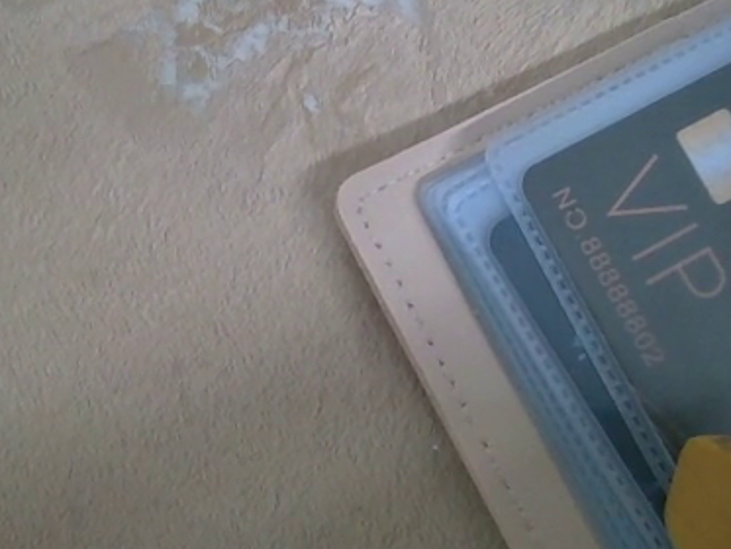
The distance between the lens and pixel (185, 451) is 0.110m.
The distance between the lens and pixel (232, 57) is 0.114m.
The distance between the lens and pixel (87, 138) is 0.112m.
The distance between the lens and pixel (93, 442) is 0.109m.
